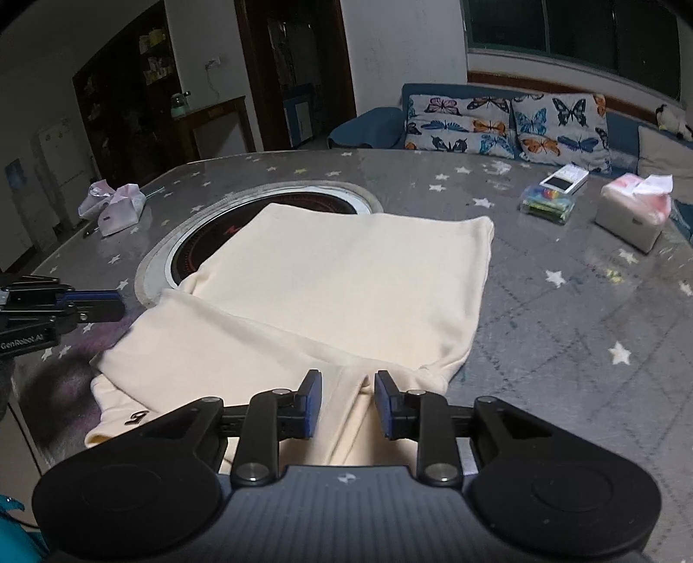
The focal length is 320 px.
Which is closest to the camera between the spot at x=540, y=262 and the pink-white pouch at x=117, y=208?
The nearer one is the spot at x=540, y=262.
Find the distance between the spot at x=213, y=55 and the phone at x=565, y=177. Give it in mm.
That's roughly 2843 millimeters.
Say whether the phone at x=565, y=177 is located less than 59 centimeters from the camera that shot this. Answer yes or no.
Yes.
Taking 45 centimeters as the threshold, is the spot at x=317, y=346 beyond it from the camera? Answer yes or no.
No.
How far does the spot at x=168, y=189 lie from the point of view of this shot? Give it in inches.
That's 24.8 inches.
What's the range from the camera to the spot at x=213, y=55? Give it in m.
Depth: 1.962 meters.
